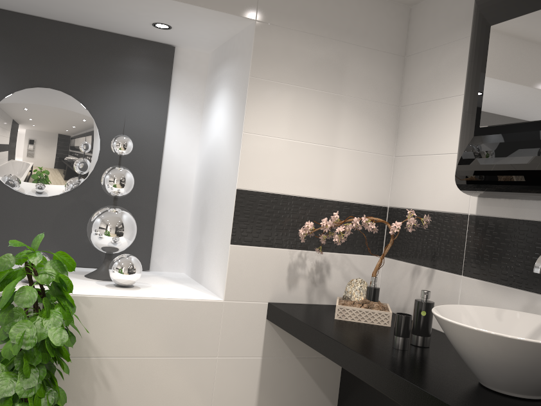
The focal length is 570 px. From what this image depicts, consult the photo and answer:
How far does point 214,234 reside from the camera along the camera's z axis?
309 cm

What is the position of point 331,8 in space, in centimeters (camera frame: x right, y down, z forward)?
(32, -102, 297)

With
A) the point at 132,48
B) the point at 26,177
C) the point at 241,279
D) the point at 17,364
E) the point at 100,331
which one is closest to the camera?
the point at 17,364

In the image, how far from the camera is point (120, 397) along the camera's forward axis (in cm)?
266

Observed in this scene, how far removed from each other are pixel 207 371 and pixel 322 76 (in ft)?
5.28

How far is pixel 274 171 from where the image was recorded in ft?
9.49

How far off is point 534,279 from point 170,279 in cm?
194

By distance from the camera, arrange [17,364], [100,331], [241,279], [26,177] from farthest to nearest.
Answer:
[26,177]
[241,279]
[100,331]
[17,364]

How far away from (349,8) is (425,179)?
39.3 inches

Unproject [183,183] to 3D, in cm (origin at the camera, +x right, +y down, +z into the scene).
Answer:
(-55, -12, 358)

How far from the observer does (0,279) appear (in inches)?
89.2

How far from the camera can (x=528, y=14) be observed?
2012mm

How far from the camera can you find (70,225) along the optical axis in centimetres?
332

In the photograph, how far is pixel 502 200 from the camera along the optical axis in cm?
239

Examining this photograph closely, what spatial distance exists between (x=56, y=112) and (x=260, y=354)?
1.76m

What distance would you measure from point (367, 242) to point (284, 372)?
2.65 feet

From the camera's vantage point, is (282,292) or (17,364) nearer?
(17,364)

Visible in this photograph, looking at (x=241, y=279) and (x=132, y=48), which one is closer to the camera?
(x=241, y=279)

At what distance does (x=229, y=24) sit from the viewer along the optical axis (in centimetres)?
294

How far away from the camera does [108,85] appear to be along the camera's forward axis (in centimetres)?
336

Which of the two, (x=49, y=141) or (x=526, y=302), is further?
(x=49, y=141)

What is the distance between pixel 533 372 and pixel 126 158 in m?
2.52

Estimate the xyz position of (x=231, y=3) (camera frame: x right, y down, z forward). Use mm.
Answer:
(-189, -973, 2769)
